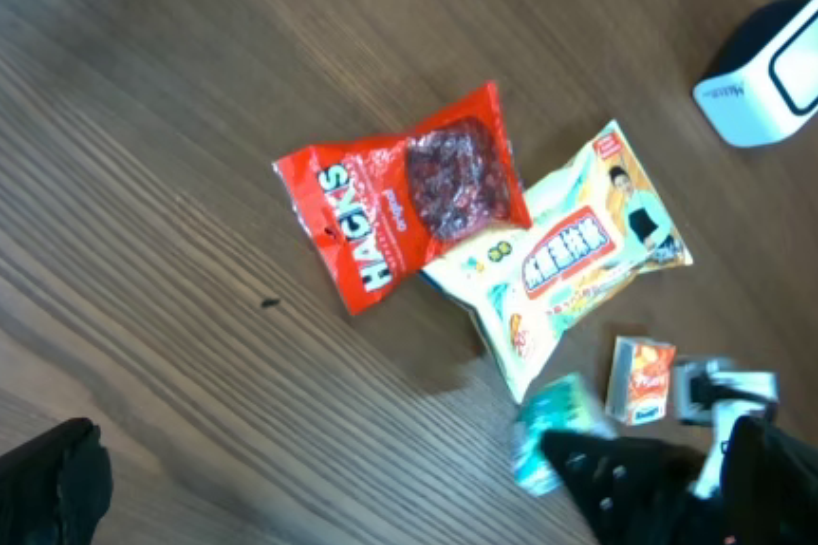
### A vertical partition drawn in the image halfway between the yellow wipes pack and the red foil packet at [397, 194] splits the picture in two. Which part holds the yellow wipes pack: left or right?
Right

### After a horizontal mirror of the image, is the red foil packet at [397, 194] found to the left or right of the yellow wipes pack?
Right

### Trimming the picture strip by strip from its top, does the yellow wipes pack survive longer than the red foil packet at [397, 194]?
Yes

